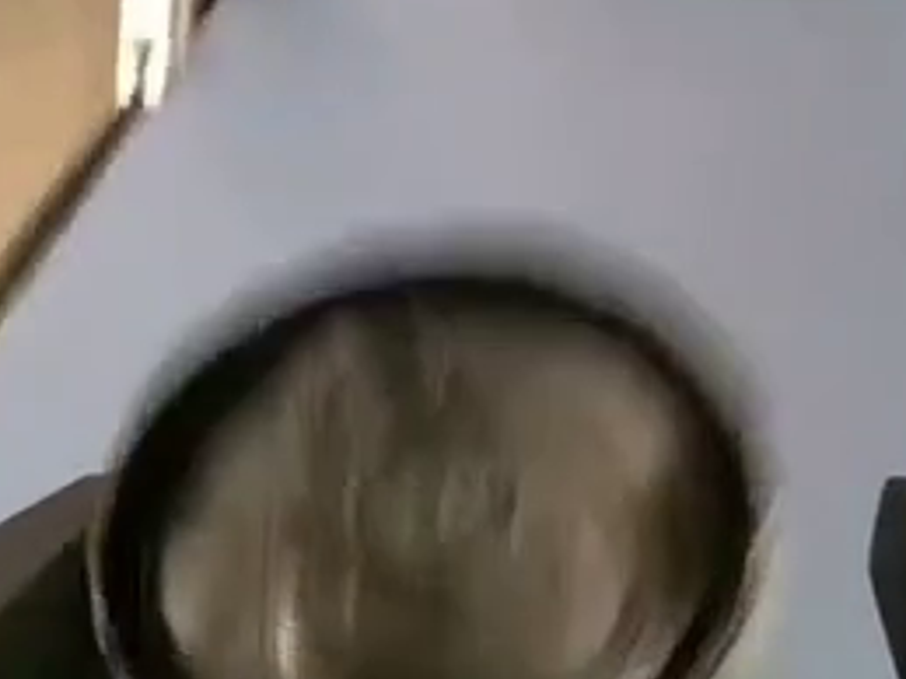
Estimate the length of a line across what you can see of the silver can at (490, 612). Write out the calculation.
True span: about 4.9 cm
Edges: (99, 612), (767, 612)
Span in the image = 767 - 99 = 668 px
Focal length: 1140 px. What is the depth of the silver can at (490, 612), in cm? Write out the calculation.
Distance = focal length * true span / span in the image = 1140 * 4.9 / 668 = 8.4 cm
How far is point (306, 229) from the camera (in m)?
0.349
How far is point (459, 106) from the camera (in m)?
0.378
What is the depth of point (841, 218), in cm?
31.2
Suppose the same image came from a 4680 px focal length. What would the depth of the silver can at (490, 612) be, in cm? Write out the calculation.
Distance = focal length * true span / span in the image = 4680 * 4.9 / 668 = 34.3 cm
